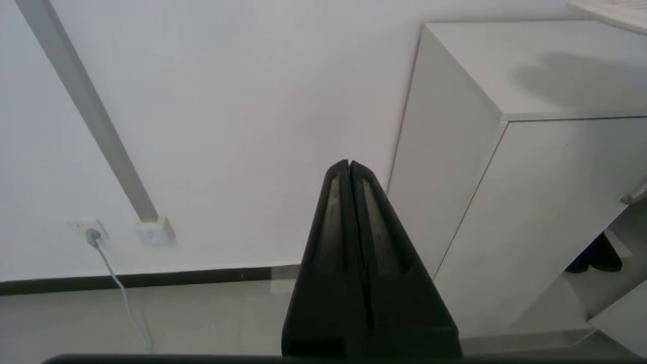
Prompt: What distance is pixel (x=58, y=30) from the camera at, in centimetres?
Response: 53.7 centimetres

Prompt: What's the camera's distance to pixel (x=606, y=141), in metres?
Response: 0.387 metres

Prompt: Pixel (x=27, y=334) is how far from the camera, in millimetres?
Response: 977 millimetres

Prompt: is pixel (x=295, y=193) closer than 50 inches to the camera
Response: yes

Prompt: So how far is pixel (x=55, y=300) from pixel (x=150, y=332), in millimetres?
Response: 335 millimetres

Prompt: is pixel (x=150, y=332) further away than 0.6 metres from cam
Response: yes

